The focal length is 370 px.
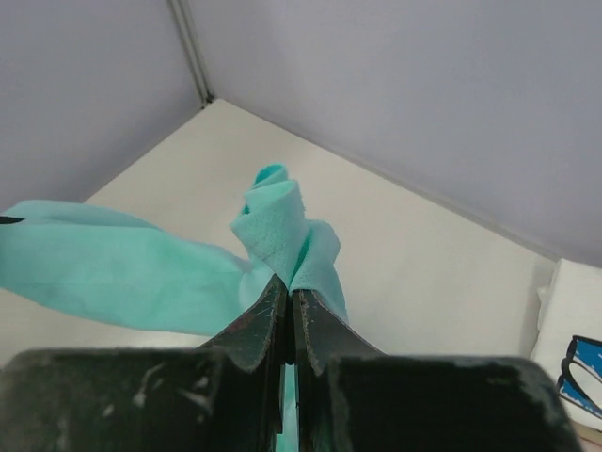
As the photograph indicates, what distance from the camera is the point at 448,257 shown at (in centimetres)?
65.4

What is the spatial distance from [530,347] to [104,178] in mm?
928

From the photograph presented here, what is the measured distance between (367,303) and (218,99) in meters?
0.652

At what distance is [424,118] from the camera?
0.623 metres

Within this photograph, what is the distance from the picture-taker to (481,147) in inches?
23.44

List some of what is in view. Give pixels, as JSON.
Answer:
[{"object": "cloth", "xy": [113, 268]}]

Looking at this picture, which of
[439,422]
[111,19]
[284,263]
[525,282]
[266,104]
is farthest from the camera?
[266,104]

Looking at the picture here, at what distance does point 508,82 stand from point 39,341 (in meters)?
0.829

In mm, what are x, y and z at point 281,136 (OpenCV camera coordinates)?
(-45, -216, 855)

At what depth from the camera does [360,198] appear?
741 mm

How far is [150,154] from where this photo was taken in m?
0.847

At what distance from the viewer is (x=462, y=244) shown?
2.189 ft

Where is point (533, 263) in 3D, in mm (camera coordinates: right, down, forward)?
(407, 59, 638)

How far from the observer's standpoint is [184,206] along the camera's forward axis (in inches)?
29.72

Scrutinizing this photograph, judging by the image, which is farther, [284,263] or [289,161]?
[289,161]

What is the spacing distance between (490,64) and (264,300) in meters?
0.533

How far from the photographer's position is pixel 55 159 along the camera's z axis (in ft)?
2.477

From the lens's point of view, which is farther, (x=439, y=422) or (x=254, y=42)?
(x=254, y=42)
